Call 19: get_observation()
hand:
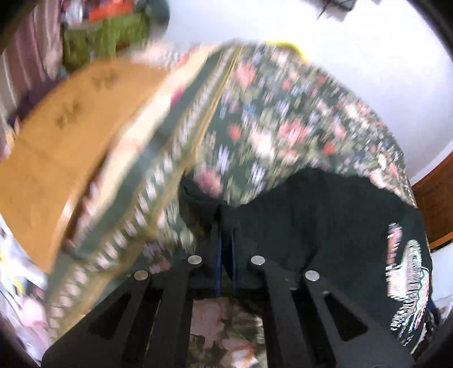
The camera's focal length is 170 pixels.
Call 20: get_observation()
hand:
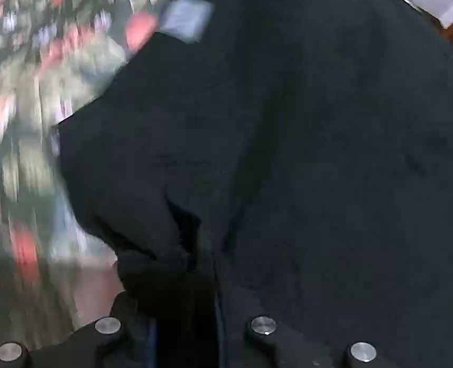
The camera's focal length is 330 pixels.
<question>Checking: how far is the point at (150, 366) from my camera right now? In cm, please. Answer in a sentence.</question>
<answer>I'd say 6.6 cm.</answer>
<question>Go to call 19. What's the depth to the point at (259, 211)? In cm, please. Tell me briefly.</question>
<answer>17.7 cm from the camera.</answer>
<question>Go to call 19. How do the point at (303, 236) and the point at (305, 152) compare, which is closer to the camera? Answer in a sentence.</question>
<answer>That would be the point at (303, 236).</answer>
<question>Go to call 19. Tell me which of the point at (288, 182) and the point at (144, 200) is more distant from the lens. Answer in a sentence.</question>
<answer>The more distant is the point at (288, 182).</answer>
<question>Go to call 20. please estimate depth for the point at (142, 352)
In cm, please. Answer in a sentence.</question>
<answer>I'd say 7.0 cm.</answer>
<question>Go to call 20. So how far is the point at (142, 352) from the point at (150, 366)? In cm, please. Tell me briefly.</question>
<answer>0.5 cm or so.</answer>
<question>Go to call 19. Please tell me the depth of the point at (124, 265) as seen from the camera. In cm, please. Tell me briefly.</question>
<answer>Roughly 14.4 cm from the viewpoint.</answer>
